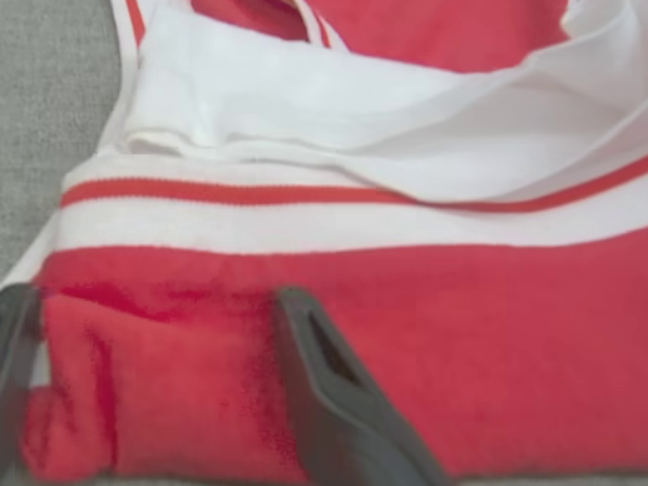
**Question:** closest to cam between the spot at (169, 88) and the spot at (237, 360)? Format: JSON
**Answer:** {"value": "spot at (237, 360)"}

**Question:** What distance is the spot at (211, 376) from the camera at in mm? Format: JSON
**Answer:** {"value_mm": 96}

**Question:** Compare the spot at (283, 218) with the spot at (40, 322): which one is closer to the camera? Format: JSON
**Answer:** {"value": "spot at (40, 322)"}

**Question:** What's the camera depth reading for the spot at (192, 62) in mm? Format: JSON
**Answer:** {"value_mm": 135}

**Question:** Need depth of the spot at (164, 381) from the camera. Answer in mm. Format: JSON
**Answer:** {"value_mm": 92}

